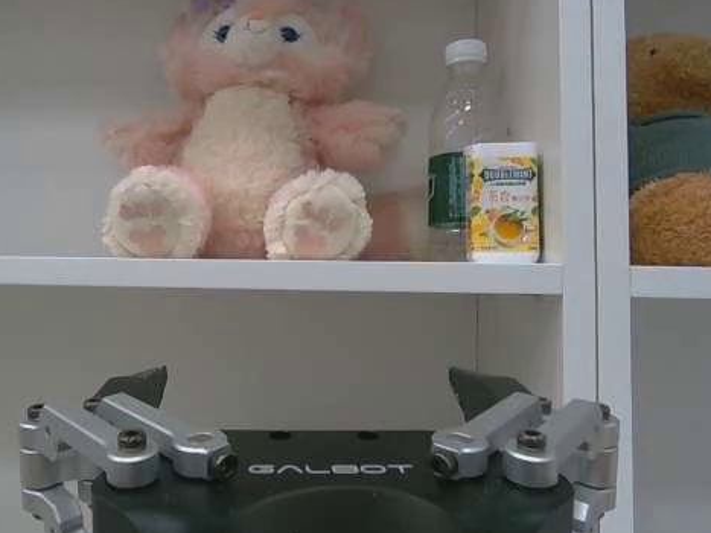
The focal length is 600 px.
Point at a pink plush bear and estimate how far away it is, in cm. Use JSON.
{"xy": [242, 175], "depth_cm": 46.2}
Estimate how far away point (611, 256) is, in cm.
34.5
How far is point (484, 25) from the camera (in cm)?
55.5
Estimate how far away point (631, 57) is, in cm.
50.5
